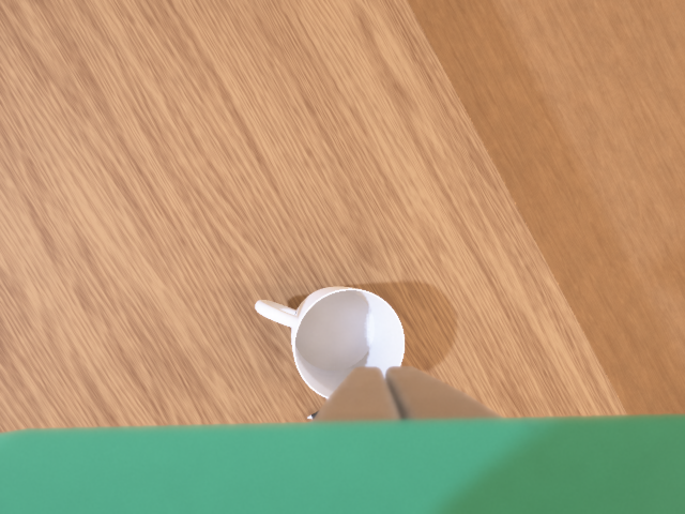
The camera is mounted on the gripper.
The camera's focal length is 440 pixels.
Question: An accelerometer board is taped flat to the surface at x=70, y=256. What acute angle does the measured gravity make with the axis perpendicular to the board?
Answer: 0 degrees

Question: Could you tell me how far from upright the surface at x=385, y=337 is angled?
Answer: 3 degrees

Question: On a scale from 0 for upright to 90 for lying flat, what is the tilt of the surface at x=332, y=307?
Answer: 90 degrees

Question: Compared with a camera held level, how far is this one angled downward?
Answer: 80 degrees

